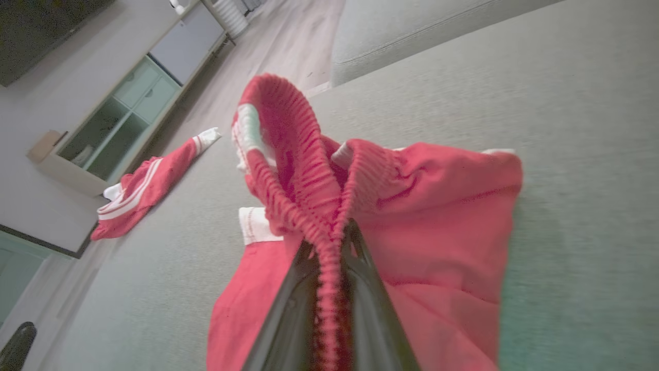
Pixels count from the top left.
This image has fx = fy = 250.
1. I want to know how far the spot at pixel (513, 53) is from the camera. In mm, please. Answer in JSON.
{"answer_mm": 214}
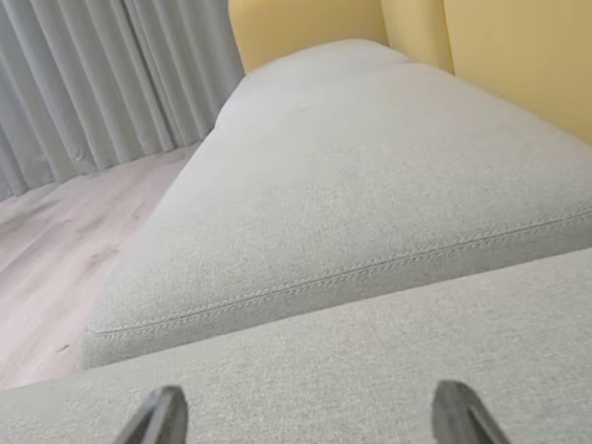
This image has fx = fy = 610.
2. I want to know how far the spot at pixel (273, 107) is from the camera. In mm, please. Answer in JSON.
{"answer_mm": 1295}
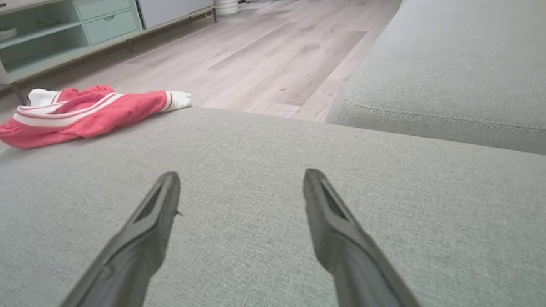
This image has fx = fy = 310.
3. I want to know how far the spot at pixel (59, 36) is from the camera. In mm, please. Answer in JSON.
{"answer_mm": 1861}
